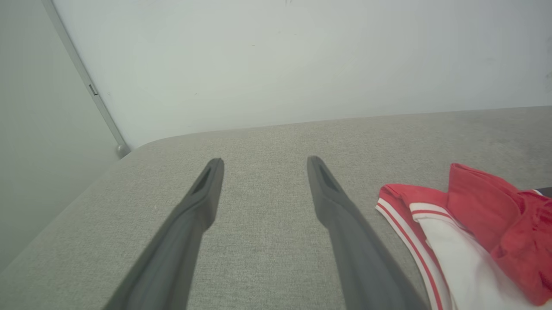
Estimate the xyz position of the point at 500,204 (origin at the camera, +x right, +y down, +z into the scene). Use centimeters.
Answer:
(18.2, 4.6, 16.2)

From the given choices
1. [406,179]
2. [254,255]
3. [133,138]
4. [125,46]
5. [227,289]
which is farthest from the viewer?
[133,138]

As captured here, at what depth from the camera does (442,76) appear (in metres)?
0.585

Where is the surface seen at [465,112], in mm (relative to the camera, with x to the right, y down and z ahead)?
(403, -76, 434)

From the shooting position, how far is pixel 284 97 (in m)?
0.660

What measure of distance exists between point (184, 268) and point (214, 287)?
0.515 feet

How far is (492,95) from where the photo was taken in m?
0.597

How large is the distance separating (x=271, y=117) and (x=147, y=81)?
1.379ft

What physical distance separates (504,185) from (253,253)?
232mm

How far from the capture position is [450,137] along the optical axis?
342mm

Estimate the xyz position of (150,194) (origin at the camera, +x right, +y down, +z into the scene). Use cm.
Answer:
(-18.9, 7.0, 31.3)

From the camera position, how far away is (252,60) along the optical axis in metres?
0.610

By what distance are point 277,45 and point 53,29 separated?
660 mm

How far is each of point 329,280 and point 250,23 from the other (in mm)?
602

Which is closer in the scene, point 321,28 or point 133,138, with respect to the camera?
point 321,28

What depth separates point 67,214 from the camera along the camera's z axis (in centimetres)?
31.4

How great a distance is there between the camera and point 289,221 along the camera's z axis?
0.786ft

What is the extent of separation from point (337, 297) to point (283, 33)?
0.590 m

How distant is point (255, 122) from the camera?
2.345 feet

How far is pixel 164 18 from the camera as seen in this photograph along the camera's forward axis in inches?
22.53

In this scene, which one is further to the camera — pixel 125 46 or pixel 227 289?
pixel 125 46

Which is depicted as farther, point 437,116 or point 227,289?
point 437,116

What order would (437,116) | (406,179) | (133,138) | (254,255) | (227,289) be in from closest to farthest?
1. (227,289)
2. (254,255)
3. (406,179)
4. (437,116)
5. (133,138)
